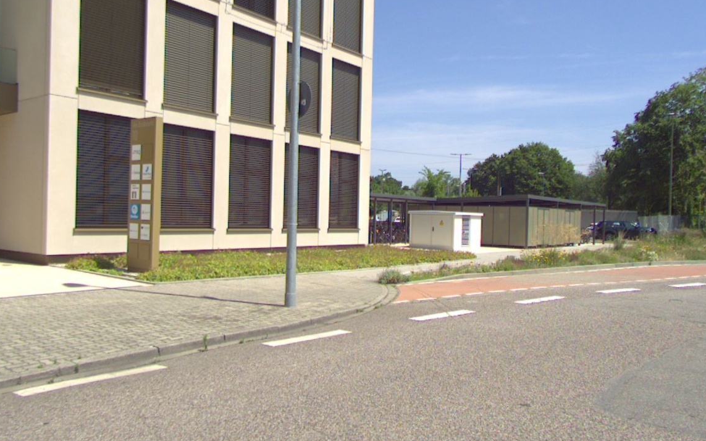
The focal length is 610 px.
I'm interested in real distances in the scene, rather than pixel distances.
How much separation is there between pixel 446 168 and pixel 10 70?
1879 inches

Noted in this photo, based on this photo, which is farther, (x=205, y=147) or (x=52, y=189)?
(x=205, y=147)

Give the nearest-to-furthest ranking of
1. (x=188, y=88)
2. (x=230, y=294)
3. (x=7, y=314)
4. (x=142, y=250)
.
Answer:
(x=7, y=314), (x=230, y=294), (x=142, y=250), (x=188, y=88)

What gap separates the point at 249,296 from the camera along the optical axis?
424 inches

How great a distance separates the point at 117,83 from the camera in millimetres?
16184

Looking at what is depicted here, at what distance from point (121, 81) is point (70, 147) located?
2.45 m

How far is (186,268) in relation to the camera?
13221 mm

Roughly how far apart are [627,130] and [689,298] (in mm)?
64577

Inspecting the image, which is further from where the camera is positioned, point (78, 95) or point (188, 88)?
point (188, 88)

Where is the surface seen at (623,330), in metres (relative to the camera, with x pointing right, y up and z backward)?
(3.69, -1.45, -8.88)

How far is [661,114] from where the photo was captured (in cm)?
6456

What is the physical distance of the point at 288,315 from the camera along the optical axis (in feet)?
29.2

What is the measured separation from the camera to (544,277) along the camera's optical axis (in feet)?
54.0

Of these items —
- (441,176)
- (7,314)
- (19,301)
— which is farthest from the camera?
(441,176)

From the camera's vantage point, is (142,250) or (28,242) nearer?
(142,250)

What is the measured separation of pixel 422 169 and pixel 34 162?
48.3 m

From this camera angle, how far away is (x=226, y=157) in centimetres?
1937

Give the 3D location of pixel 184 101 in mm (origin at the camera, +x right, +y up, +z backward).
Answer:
(-5114, 3454, -18092)

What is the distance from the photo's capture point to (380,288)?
13.4 meters

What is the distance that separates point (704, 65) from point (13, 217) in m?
71.2

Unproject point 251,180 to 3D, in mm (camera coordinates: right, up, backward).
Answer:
(-3457, 1326, -20526)

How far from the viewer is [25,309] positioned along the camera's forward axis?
8.53m

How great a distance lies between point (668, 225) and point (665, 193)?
93.4 feet
